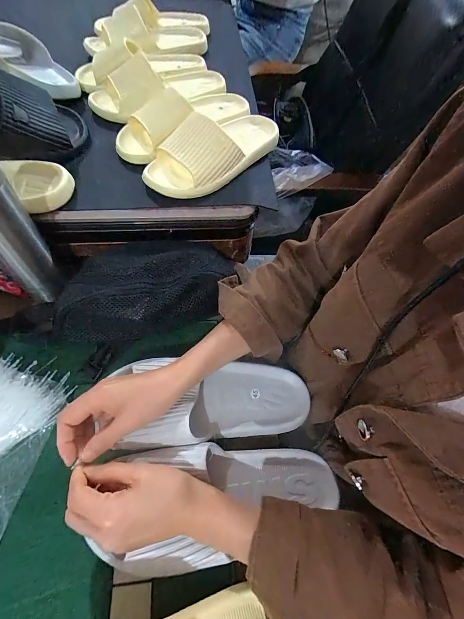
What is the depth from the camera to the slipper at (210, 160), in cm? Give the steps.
Edge pixels: (156, 192), (260, 115)
Physical size across the line of sight ≈ 19.8 cm
Size in pixels = sqrt((260 - 156)^2 + (192 - 115)^2) = 129 px
Focal length ≈ 280 px
Distance = focal length * physical size / size in pixels = 280 * 19.8 / 129 = 43.0 cm
